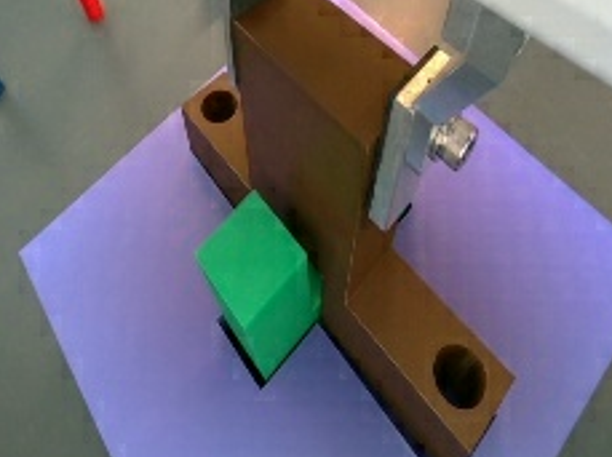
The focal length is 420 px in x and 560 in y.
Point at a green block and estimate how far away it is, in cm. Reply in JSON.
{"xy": [265, 287], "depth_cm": 15.0}
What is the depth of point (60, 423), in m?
0.24
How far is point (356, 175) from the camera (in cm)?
13.1
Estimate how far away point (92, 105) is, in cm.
33.6
